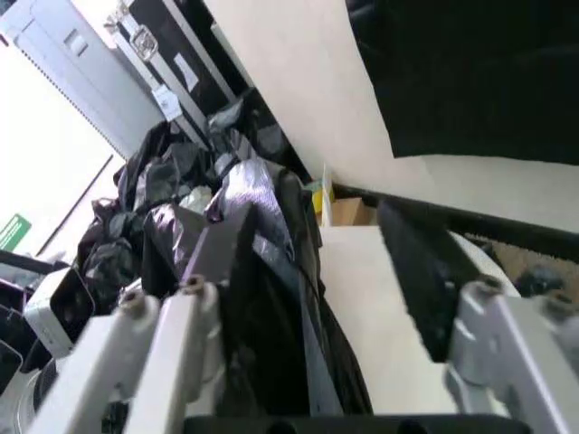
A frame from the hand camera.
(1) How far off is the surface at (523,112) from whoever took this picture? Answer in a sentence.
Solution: The distance from the camera to the surface at (523,112) is 13.7 inches.
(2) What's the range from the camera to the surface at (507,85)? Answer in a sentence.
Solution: Seen from the camera, the surface at (507,85) lies at a depth of 13.6 inches.
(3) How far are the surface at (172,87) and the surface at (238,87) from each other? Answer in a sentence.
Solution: Taking depth into account, the surface at (172,87) and the surface at (238,87) are 10.8 inches apart.
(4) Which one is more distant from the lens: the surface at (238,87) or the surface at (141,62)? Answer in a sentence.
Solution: Checking the surface at (238,87) against the surface at (141,62), the farther from the camera turns out to be the surface at (238,87).
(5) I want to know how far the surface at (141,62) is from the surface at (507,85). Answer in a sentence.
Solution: The actual distance between the surface at (141,62) and the surface at (507,85) is close to 45.5 inches.
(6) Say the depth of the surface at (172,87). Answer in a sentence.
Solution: The surface at (172,87) has a depth from the camera of 45.8 inches.
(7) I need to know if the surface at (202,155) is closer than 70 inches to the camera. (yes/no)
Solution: yes
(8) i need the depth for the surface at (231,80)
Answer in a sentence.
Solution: The surface at (231,80) has a depth from the camera of 50.0 inches.
